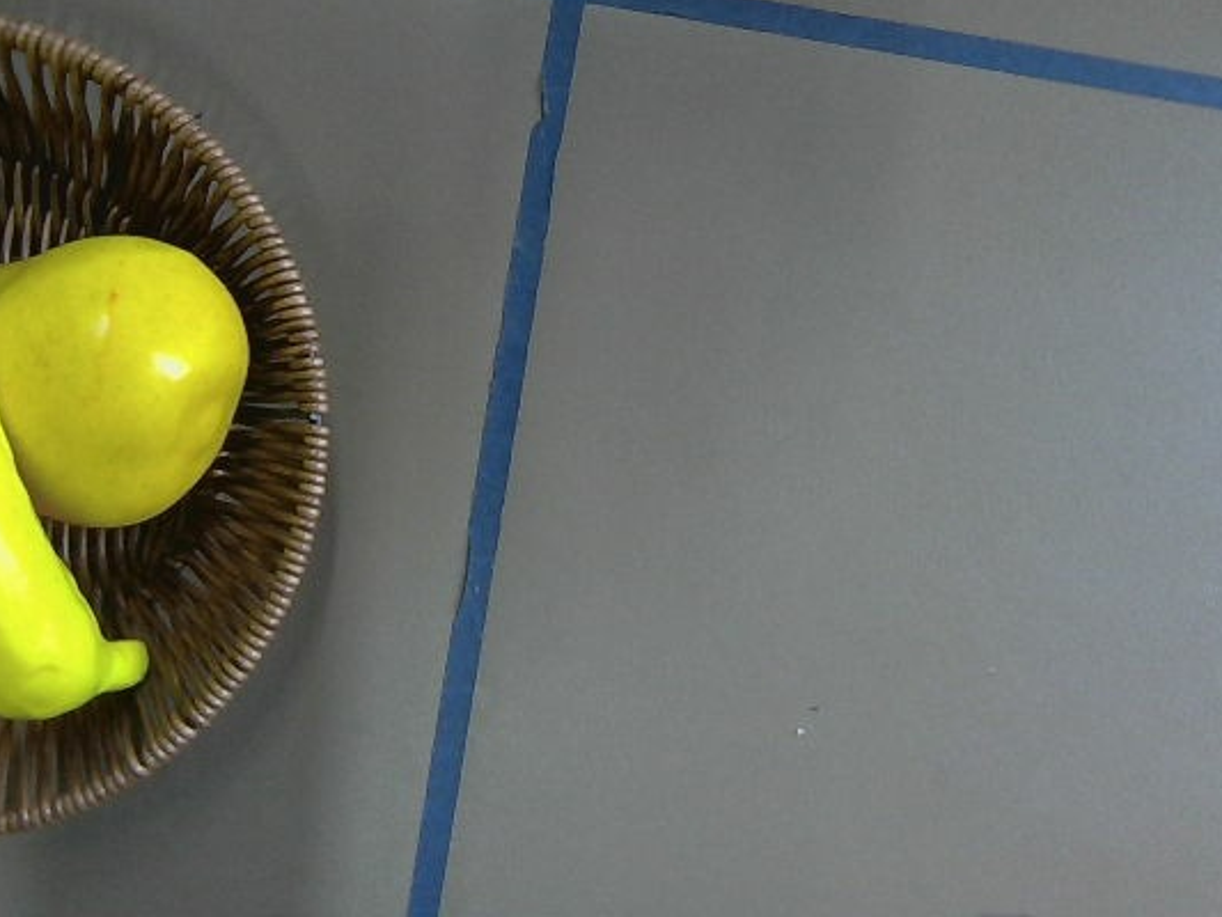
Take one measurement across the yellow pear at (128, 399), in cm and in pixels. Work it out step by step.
True size ≈ 7.3 cm
Edge pixels: (82, 239), (160, 510)
Size in the image = √((160 - 82)² + (510 - 239)²) = 282 px
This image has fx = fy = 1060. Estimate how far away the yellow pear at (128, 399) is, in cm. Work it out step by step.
Distance = focal length · true size / size in the image = 1060 · 7.3 / 282 = 27.4 cm
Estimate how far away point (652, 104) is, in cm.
33.9
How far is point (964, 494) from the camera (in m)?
0.344
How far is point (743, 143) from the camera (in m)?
0.340
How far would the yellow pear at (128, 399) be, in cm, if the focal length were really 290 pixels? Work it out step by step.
Distance = focal length · true size / size in the image = 290 · 7.3 / 282 = 7.5 cm
